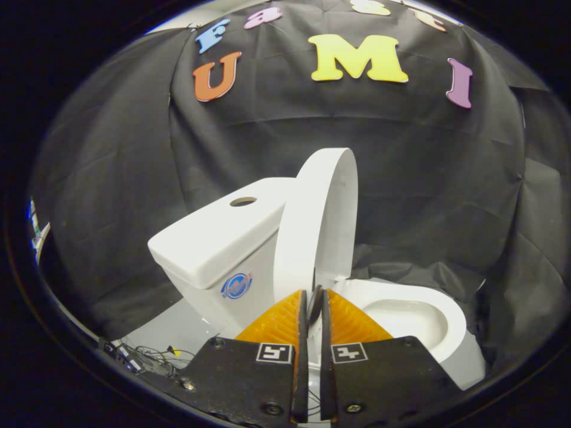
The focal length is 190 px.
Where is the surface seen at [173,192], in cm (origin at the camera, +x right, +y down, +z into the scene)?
(-69.2, -15.1, 101.5)

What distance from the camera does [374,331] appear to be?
0.078 meters

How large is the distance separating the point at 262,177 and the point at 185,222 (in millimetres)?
763

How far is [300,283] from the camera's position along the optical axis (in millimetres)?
138

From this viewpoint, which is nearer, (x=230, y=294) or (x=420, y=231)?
(x=230, y=294)

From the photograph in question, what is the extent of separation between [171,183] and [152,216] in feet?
0.812

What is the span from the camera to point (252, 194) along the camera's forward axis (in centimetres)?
39.0

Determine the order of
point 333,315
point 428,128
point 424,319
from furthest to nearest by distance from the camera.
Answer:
1. point 428,128
2. point 424,319
3. point 333,315

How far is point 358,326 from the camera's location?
0.279 feet

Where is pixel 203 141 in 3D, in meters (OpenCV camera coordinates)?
(-0.490, -0.468, 0.954)

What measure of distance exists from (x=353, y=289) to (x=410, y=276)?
75.1 centimetres

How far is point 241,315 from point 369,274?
102.2 centimetres

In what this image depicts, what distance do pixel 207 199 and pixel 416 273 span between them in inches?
54.73

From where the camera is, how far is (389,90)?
20.96 inches

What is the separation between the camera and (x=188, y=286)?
22.3 cm

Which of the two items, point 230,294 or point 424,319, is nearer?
point 230,294

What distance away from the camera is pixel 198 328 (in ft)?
2.631

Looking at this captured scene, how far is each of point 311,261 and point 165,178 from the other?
3.708 feet

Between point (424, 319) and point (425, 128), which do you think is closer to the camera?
point (424, 319)

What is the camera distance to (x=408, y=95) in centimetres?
50.5

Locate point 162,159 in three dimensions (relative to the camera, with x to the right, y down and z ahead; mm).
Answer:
(-731, -354, 889)

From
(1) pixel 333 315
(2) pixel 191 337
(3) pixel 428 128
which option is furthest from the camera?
(2) pixel 191 337

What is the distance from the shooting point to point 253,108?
2.666 feet
